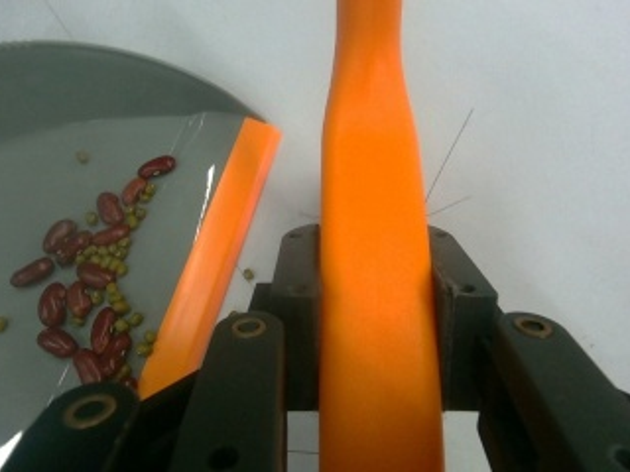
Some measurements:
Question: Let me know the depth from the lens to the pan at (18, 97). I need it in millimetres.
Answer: 181 mm from the camera.

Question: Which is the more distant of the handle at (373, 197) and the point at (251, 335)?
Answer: The handle at (373, 197), by depth.

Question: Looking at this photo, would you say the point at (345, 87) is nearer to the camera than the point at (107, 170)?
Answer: yes

